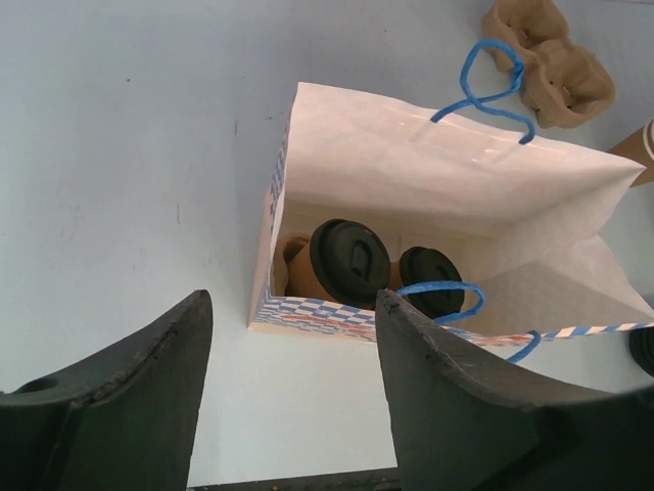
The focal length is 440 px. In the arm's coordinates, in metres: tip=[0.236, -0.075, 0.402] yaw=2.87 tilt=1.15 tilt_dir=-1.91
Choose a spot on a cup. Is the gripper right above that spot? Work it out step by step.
Cup: pixel (338, 268)
Spot straight below the gripper: (244, 346)
Gap right in the image ≈ 0.073 m
Gap up in the image ≈ 0.061 m
Image right, in the arm's axes = (cos(yaw), sin(yaw)) = (cos(2.87), sin(2.87)) = (-0.963, 0.268)
Image up, in the arm's axes = (-sin(yaw), cos(yaw)) = (-0.268, -0.963)
Move = gap right · image right + gap up · image up = 0.073 · (-0.963, 0.268) + 0.061 · (-0.268, -0.963) = (-0.087, -0.039) m
Target = tip + move = (0.236, -0.075) + (-0.087, -0.039) = (0.149, -0.114) m
Length of the move = √((-0.087)² + (-0.039)²) = 0.095 m
Lined up (within 0.02 m)? 0.095 ≥ 0.02, so no
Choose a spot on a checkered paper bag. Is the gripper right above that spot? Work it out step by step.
Checkered paper bag: pixel (501, 202)
Spot straight below the gripper: (244, 346)
Gap right in the image ≈ 0.249 m
Gap up in the image ≈ 0.139 m
Image right, in the arm's axes = (cos(yaw), sin(yaw)) = (cos(2.87), sin(2.87)) = (-0.963, 0.268)
Image up, in the arm's axes = (-sin(yaw), cos(yaw)) = (-0.268, -0.963)
Move = gap right · image right + gap up · image up = 0.249 · (-0.963, 0.268) + 0.139 · (-0.268, -0.963) = (-0.277, -0.067) m
Target = tip + move = (0.236, -0.075) + (-0.277, -0.067) = (-0.041, -0.142) m
Length of the move = √((-0.277)² + (-0.067)²) = 0.285 m
Lined up (within 0.02 m)? 0.285 ≥ 0.02, so no
